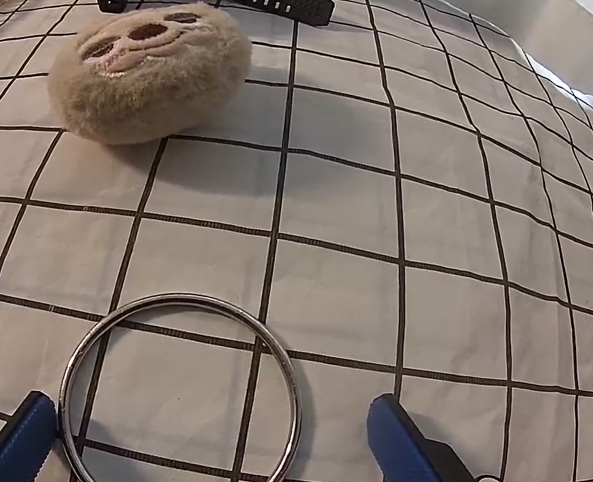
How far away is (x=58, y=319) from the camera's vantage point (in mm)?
107

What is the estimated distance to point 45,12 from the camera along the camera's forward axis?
0.191 metres

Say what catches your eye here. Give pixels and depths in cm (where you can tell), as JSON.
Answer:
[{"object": "beige plush pouch", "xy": [147, 73], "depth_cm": 11.3}, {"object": "white tablecloth", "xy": [437, 220], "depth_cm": 15.2}, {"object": "large silver bangle", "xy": [179, 415]}]

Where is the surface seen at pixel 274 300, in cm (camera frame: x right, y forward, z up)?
(-0.7, 12.4, -1.8)

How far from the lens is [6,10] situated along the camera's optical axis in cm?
19.1

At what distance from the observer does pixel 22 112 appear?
0.478 ft

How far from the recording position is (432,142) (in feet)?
0.570

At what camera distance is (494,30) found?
0.267 m

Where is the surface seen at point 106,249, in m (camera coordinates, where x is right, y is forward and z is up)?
(-0.062, 0.122, -0.002)

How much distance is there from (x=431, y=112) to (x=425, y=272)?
3.53 inches

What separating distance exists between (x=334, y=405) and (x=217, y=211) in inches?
2.91

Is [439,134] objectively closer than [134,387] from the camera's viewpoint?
No

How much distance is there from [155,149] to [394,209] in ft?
0.305

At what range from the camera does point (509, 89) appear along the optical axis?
0.223m

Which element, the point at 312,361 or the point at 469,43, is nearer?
the point at 312,361

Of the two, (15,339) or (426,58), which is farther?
(426,58)

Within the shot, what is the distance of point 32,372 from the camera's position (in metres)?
0.097

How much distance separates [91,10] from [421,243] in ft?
0.732
